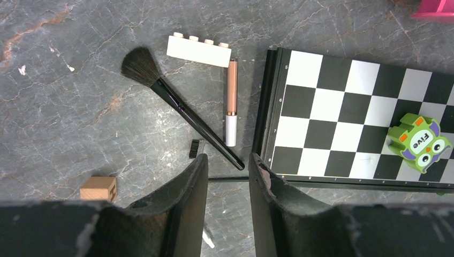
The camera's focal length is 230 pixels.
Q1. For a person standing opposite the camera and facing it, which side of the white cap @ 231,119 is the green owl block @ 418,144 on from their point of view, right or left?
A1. left

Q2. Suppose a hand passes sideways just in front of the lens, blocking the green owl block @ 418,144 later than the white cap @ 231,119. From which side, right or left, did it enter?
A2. left

